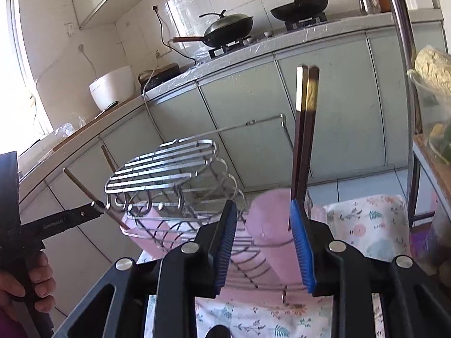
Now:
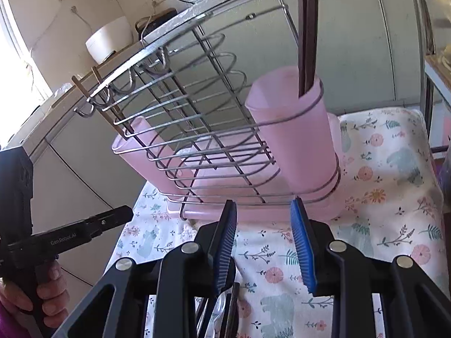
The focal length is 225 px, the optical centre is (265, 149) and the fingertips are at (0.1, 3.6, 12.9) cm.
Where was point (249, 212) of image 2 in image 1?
[243, 293]
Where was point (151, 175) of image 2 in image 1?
[149, 249]
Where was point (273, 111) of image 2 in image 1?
[268, 238]
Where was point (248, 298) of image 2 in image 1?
out of view
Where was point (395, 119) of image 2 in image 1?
[378, 209]
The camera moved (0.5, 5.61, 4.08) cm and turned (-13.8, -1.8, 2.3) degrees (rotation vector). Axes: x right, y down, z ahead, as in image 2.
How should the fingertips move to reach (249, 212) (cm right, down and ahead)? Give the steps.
In image 1: (243, 293)
Lens distortion: too large to triangulate
Depth by eye ≈ 26.3 cm
Right of the camera ≈ -1.8 cm
Down from the camera ≈ 7.5 cm
From the fingertips = (right, down, depth) - fingertips = (-1.8, 7.5, 26.3) - (0.1, 3.6, 12.9) = (-1.9, 3.9, 13.4) cm
Is that point where the fingertips would close? no
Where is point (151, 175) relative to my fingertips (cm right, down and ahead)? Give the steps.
In image 1: (149, 249)
Lens distortion: too large to triangulate
Depth by eye ≈ 27.9 cm
Right of the camera ≈ -15.6 cm
Down from the camera ≈ 3.5 cm
From the fingertips = (right, down, depth) - fingertips = (-15.6, 3.5, 27.9) - (0.1, 3.6, 12.9) = (-15.7, -0.1, 15.0) cm
Is that point where the fingertips would close? no
